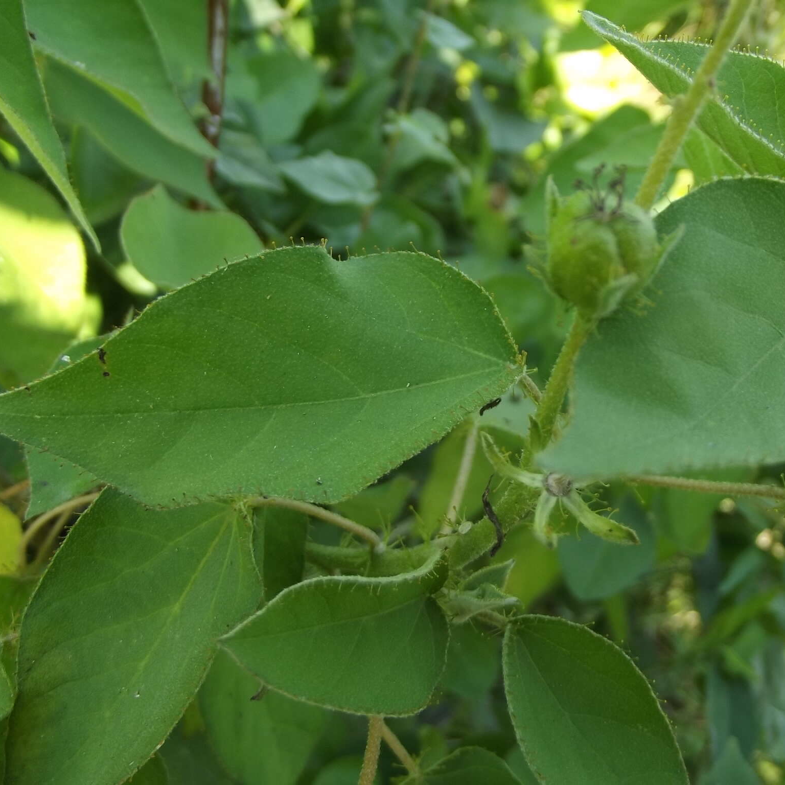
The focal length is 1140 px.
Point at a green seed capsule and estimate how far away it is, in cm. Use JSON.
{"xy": [598, 248], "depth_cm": 10.6}
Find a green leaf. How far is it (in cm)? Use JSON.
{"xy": [750, 349], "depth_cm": 11.3}
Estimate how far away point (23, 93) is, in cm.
13.4
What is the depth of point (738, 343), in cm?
11.3
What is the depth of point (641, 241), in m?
0.107
